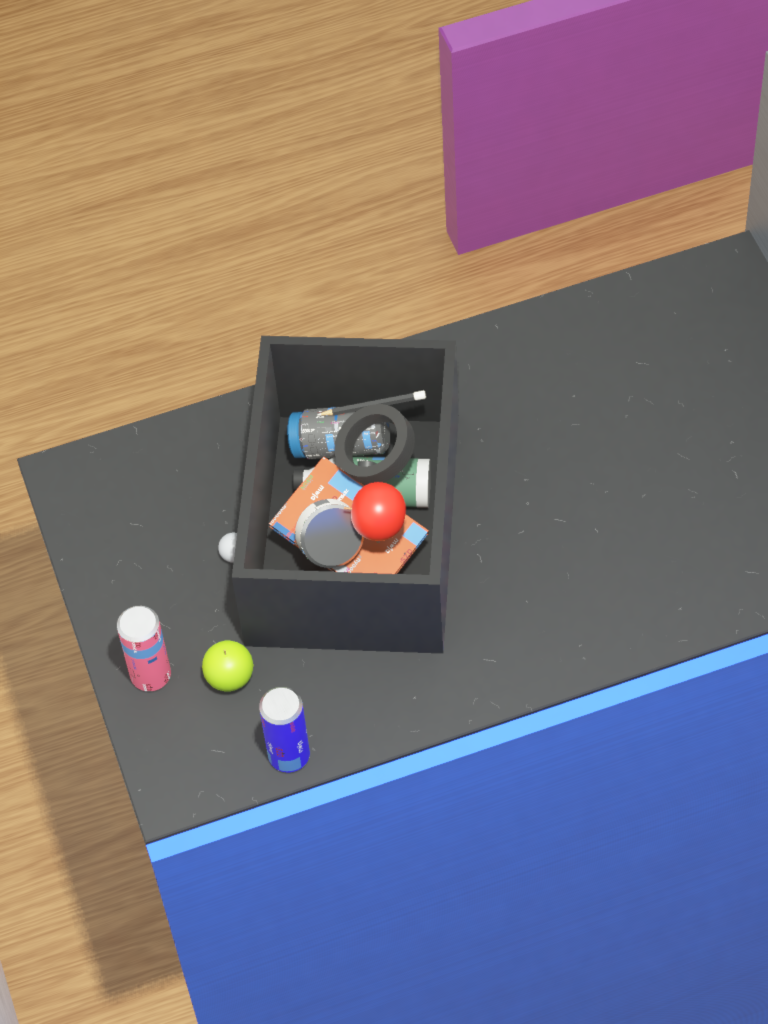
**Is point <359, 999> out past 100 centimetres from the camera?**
Yes

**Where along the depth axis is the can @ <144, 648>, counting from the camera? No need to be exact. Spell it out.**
Three hundred ten centimetres

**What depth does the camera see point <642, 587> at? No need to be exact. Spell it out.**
Three hundred twenty-four centimetres

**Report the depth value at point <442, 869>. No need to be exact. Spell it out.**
Two hundred seventy centimetres

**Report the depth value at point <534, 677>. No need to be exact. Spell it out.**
Three hundred eighteen centimetres

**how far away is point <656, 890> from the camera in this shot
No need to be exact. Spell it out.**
Two hundred ninety-five centimetres

